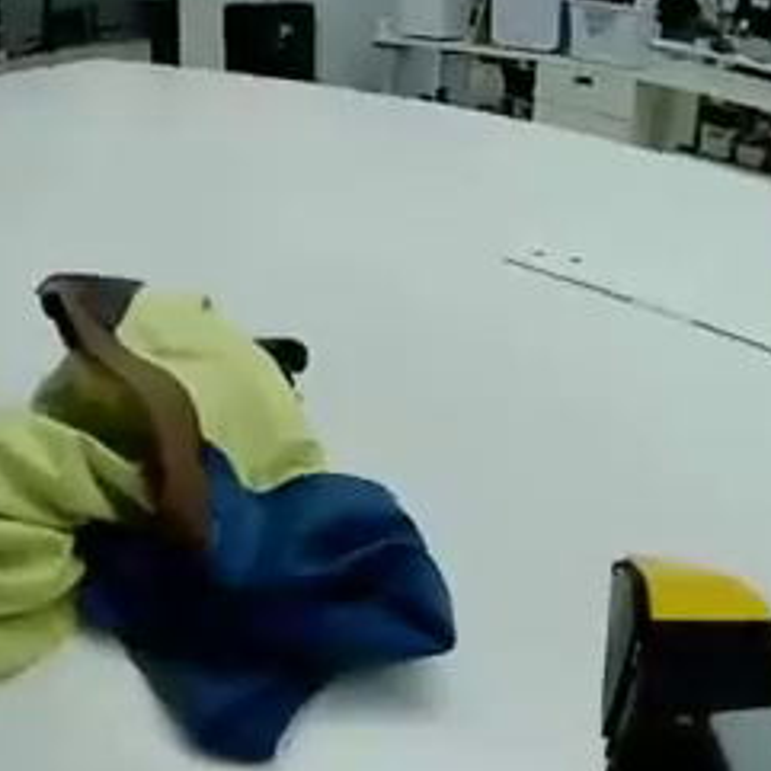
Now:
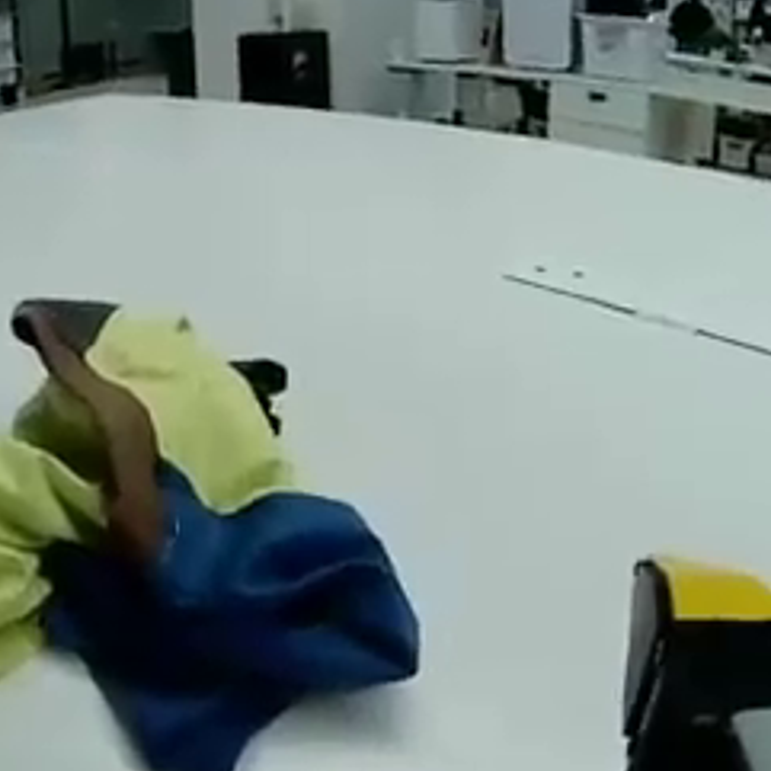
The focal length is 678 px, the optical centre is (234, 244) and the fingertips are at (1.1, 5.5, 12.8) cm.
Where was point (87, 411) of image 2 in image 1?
[123, 390]
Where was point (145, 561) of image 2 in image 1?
[197, 543]
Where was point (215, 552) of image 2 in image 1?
[259, 532]
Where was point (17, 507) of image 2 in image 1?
[54, 488]
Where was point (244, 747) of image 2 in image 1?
[287, 722]
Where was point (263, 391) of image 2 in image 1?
[288, 370]
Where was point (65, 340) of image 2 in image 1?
[98, 318]
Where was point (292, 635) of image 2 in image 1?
[334, 611]
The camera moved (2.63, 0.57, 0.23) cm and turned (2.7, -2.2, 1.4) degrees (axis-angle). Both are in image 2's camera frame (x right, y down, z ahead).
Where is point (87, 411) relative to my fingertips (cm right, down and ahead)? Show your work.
In image 1: (123, 390)
Lens distortion: small
Without the rotation = (123, 390) rotated by (-2.7, 2.2, -1.4) degrees = (152, 425)
Disparity in x = 152 - 87 = 65 px
Pixels from centre = 152 - 234 = -82 px
Depth = (focal length × move right - pixels from centre × move ahead) / disparity = (678 × 2.63 - (-82) × 0.23) / 65 = (1783.14 - (-18.86)) / 65 = 1802 / 65 = 27.7 cm
Right of the camera ≈ -6.2 cm
Down from the camera ≈ 7.1 cm
From the fingertips = (right, down, depth) - fingertips = (-6.2, 7.1, 27.7) - (1.1, 5.5, 12.8) = (-7.3, 1.6, 14.9) cm
Between the fingers? no
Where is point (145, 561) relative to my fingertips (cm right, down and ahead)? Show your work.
In image 1: (197, 543)
Lens distortion: large, but it mostly cancels out here
Without the rotation = (197, 543) rotated by (-2.7, 2.2, -1.4) degrees = (230, 582)
Disparity in x = 230 - 145 = 85 px
Pixels from centre = 230 - 234 = -4 px
Depth = (focal length × move right - pixels from centre × move ahead) / disparity = (678 × 2.63 - (-4) × 0.23) / 85 = (1783.14 - (-0.92)) / 85 = 1784.06 / 85 = 21.0 cm
Right of the camera ≈ -3.0 cm
Down from the camera ≈ 10.8 cm
From the fingertips = (right, down, depth) - fingertips = (-3.0, 10.8, 21.0) - (1.1, 5.5, 12.8) = (-4.1, 5.3, 8.2) cm
Between the fingers? no
